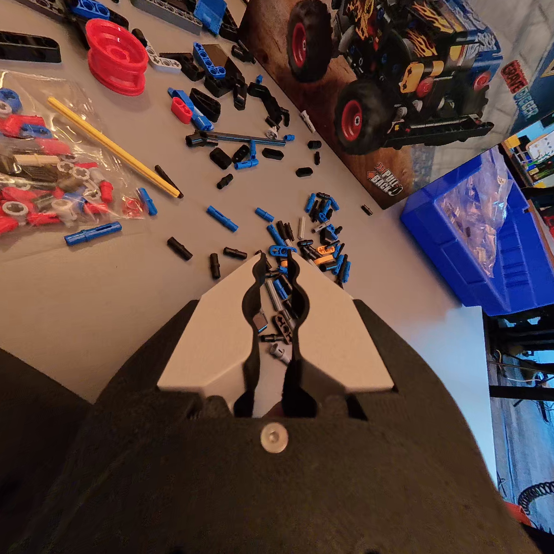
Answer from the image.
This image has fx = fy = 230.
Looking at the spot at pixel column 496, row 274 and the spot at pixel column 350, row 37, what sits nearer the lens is the spot at pixel column 350, row 37.
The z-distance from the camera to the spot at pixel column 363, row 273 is 245 millimetres.
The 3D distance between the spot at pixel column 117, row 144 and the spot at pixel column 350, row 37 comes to 227 millimetres.
